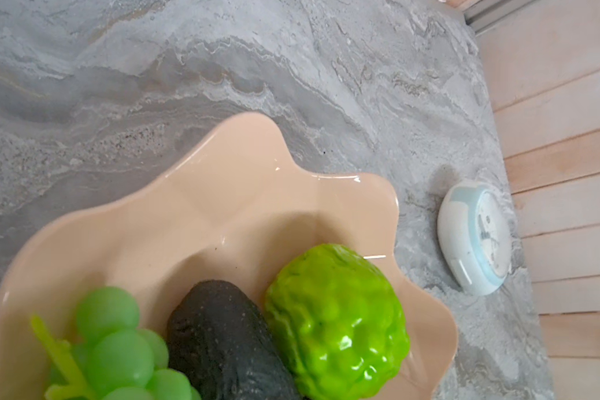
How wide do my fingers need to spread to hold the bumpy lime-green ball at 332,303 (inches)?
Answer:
2.2 inches
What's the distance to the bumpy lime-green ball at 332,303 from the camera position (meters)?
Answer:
0.167 meters
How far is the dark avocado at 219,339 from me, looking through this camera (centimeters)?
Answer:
15.6 centimeters
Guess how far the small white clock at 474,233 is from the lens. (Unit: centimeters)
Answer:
36.1 centimeters
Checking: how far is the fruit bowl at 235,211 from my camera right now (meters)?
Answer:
0.174 meters
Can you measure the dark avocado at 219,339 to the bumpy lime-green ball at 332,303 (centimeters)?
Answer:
4.9 centimeters
